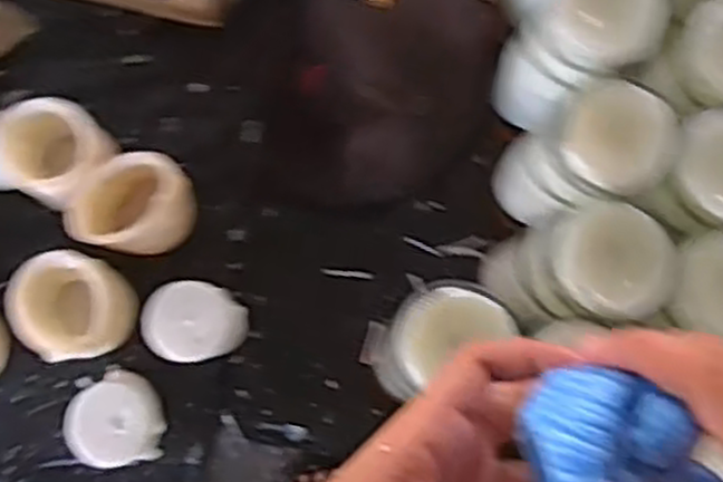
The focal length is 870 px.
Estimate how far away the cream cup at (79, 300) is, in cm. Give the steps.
Endpoints: (4, 305), (138, 305)
Real size ≈ 9.9 cm
Apparent size = 138 - 4 = 134 px
Distance from the camera = focal length · real size / apparent size = 870 · 9.9 / 134 = 64.3 cm
